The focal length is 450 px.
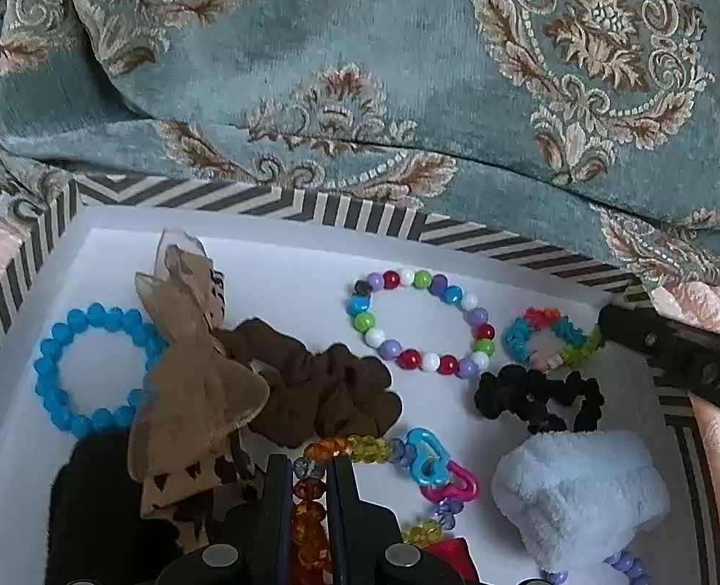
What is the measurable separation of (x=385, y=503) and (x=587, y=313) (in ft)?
0.590

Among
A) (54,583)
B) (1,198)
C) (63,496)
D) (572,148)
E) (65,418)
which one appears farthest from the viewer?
(572,148)

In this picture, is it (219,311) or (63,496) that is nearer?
(63,496)

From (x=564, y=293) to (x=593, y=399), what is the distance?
0.079m

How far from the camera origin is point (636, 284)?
24.5cm

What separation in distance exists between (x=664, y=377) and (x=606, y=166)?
0.567ft

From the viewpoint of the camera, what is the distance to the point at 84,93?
9.64 inches

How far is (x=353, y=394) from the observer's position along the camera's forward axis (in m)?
0.163

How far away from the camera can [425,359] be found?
199 millimetres

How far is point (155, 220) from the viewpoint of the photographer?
213 mm

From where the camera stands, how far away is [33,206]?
21.3 cm

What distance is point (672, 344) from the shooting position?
0.127m

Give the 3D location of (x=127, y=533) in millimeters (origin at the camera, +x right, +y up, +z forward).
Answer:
(-59, -61, 92)

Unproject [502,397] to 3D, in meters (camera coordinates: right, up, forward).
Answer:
(0.064, -0.044, 0.187)

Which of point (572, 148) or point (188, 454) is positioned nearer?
point (188, 454)

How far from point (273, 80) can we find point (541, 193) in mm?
199

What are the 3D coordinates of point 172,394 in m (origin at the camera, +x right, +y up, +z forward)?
(-0.051, -0.027, 0.113)

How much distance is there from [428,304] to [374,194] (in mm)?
80

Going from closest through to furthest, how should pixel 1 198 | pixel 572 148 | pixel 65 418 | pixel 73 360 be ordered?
pixel 65 418 → pixel 73 360 → pixel 1 198 → pixel 572 148

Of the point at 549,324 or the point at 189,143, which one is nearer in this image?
the point at 549,324

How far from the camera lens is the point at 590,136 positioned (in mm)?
294

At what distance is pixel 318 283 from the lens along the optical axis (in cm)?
21.9

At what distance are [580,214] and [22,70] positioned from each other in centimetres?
40.2
